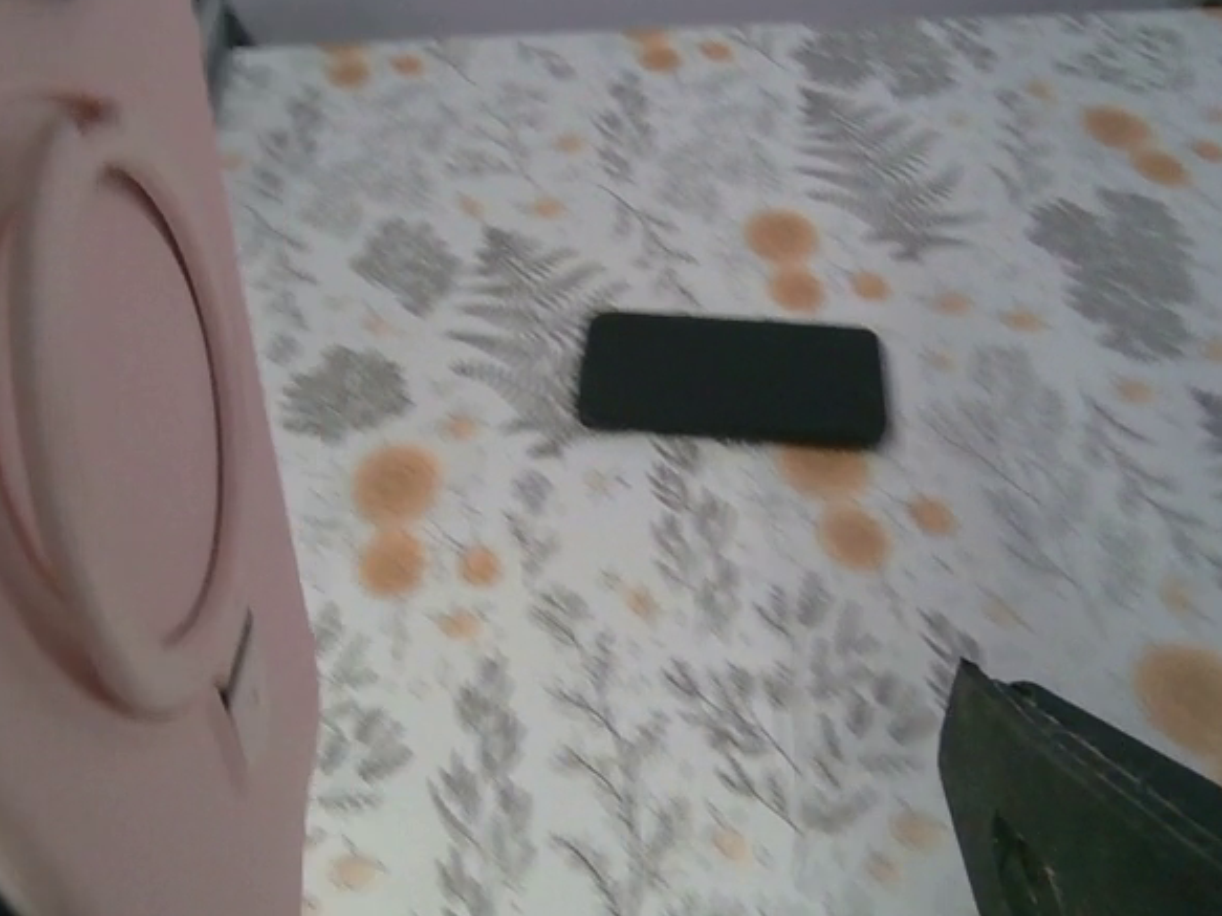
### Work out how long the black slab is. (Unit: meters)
0.15

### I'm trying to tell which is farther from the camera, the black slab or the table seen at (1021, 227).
table

